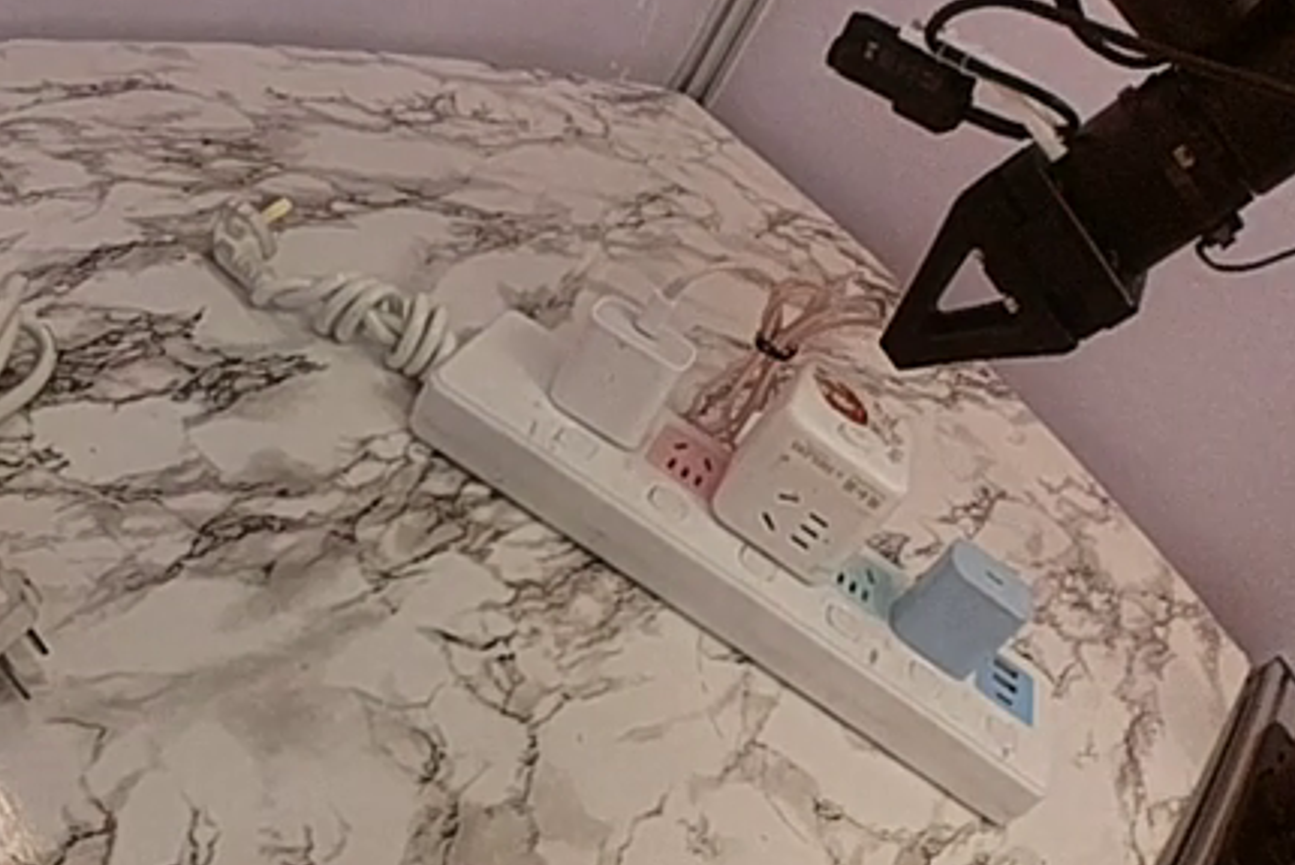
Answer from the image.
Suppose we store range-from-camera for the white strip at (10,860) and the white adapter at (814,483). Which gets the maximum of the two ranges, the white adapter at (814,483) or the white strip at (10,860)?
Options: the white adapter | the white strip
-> the white adapter
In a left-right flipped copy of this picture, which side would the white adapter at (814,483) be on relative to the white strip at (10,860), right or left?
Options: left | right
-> left
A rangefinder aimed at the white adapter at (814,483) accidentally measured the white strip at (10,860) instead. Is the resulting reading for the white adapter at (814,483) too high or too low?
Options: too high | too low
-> too low
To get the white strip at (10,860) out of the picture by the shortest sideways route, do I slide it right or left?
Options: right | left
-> left
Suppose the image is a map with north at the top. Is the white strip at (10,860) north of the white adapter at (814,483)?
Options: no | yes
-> no
